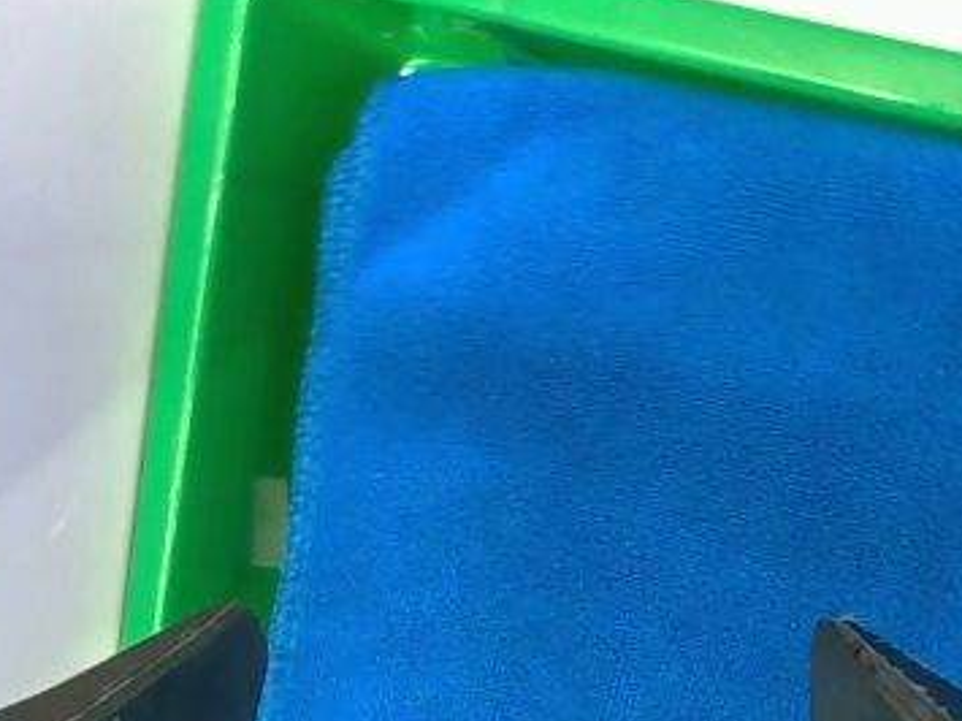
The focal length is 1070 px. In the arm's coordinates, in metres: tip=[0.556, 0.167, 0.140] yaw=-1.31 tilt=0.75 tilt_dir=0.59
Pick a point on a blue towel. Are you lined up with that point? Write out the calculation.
Blue towel: at (689, 375)
Where the gripper would land if lowered vertically: (648, 542)
Gap right in the picture ≈ 0.007 m
Gap up in the picture ≈ 0.034 m
Picture right, in the arm's axes = (cos(yaw), sin(yaw)) = (cos(-1.31), sin(-1.31)) = (0.258, -0.966)
Picture up, in the arm's axes = (-sin(yaw), cos(yaw)) = (0.966, 0.258)
Move = gap right × picture right + gap up × picture up = 0.007 × (0.258, -0.966) + 0.034 × (0.966, 0.258) = (0.035, 0.002) m
Goal = tip + move = (0.556, 0.167) + (0.035, 0.002) = (0.591, 0.169) m
Distance to move = √(0.035² + 0.002²) = 0.035 m
Lined up (within 0.02 m)? 0.035 ≥ 0.02, so no
